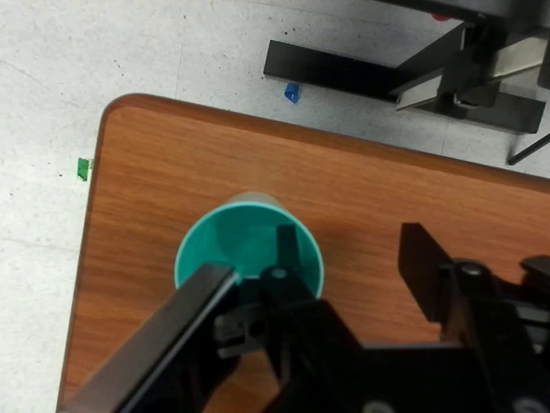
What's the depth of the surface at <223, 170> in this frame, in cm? Maybe 20.6 cm.
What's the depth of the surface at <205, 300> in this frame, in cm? Maybe 11.0 cm.
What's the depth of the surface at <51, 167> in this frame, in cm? Maybe 98.2 cm.
